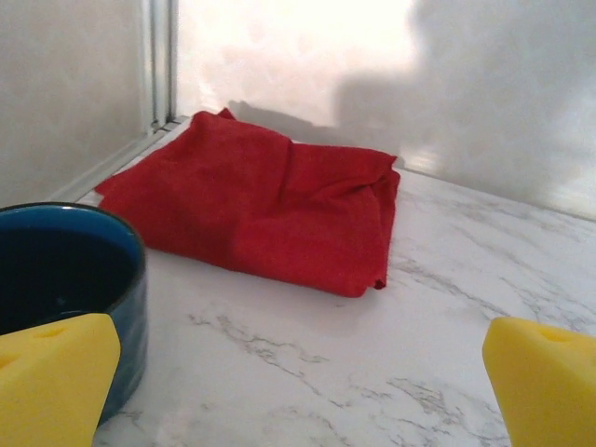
Q1. From the fingertips, how far forward (along the gripper axis) is the red cloth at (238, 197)?
A1. 20.1cm.

Q2. Within 5cm, is the end effector aimed at the red cloth?
A2. No.

